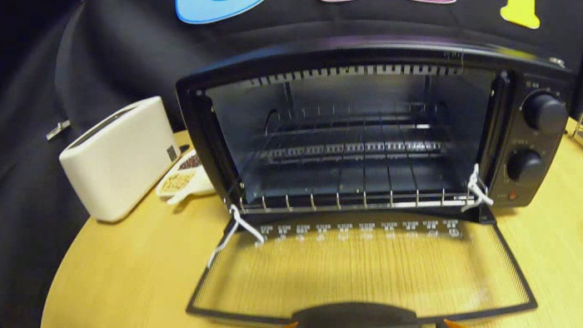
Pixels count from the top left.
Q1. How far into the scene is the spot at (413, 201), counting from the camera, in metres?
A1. 0.228m

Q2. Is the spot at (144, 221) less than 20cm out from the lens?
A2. nope

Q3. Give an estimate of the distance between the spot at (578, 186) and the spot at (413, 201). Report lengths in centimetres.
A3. 29.6cm

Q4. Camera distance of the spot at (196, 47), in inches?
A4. 26.4in

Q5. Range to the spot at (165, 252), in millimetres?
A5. 317mm

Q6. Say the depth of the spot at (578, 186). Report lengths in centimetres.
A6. 23.1cm

